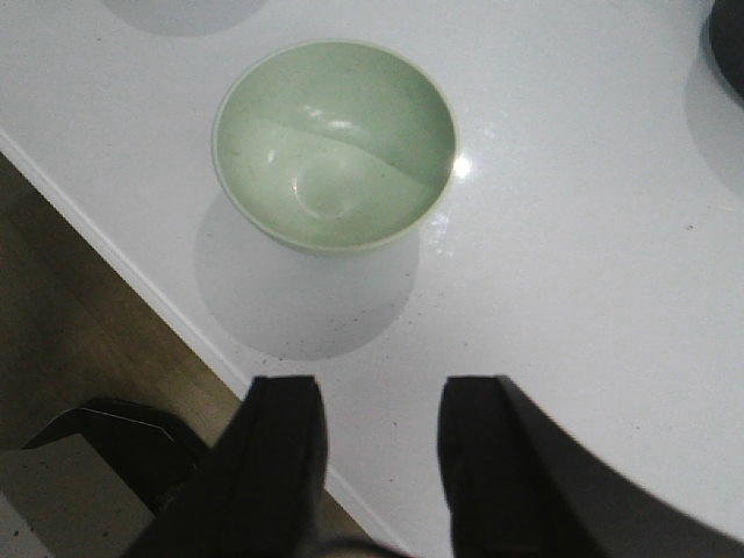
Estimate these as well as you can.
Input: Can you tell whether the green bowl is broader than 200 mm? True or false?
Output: false
